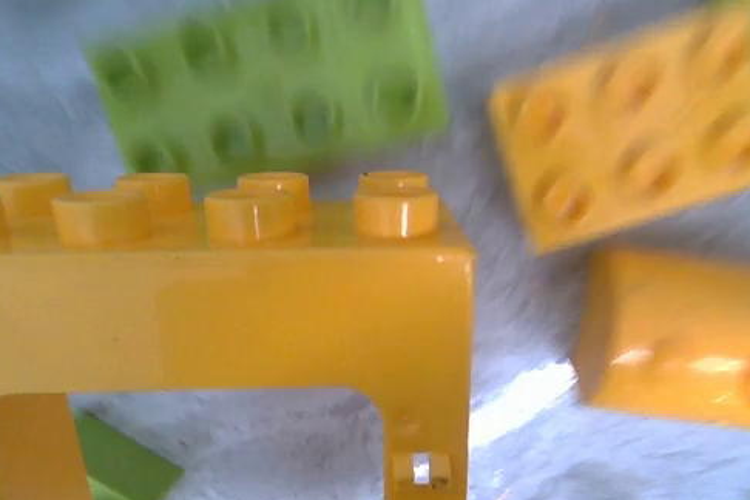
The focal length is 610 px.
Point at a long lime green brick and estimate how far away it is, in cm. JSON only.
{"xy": [303, 74], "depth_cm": 11.0}
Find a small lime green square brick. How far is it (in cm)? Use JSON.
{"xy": [131, 479], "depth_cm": 14.6}
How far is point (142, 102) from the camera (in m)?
0.11
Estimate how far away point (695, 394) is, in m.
0.11
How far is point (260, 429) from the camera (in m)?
0.15
